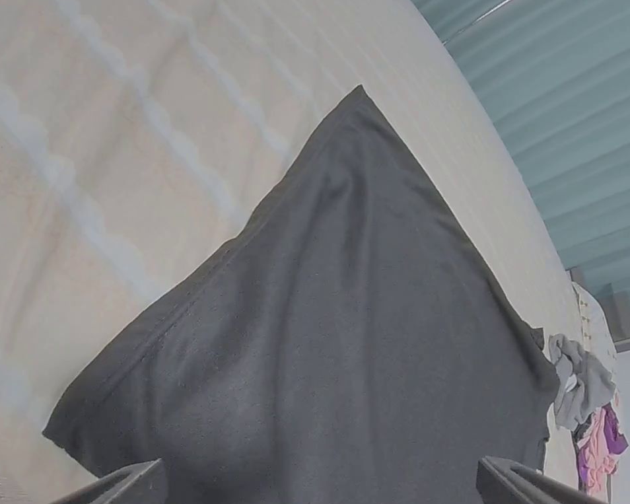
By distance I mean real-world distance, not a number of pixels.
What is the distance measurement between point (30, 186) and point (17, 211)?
15 millimetres

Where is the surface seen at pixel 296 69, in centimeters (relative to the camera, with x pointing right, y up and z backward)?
(-1.9, 18.3, -32.9)

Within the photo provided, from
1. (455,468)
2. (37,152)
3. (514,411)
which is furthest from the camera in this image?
(514,411)

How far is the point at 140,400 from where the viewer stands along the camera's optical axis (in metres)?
0.132

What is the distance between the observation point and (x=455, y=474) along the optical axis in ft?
0.870

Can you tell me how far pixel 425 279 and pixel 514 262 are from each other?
42.8 centimetres

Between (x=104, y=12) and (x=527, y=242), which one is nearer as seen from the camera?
(x=104, y=12)

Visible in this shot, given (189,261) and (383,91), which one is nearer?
(189,261)

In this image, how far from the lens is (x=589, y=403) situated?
0.542 m

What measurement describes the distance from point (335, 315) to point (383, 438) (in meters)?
0.097

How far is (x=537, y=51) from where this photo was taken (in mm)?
1216

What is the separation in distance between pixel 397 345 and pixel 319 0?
50.8 cm

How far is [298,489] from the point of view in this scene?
0.531ft

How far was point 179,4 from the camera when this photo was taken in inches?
9.99

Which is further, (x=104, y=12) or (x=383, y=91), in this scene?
(x=383, y=91)

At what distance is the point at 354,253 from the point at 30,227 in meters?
0.214

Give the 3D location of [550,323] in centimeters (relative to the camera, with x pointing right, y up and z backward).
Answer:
(59.4, -16.4, -74.5)

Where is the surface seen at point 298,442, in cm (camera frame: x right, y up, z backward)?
(-1.0, -10.7, -17.4)

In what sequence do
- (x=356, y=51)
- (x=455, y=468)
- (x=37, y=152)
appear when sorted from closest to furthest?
(x=37, y=152)
(x=455, y=468)
(x=356, y=51)

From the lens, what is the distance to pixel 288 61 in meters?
0.328

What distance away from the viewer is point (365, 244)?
0.934 ft

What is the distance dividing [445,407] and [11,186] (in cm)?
35.7

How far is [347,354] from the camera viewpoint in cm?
22.8
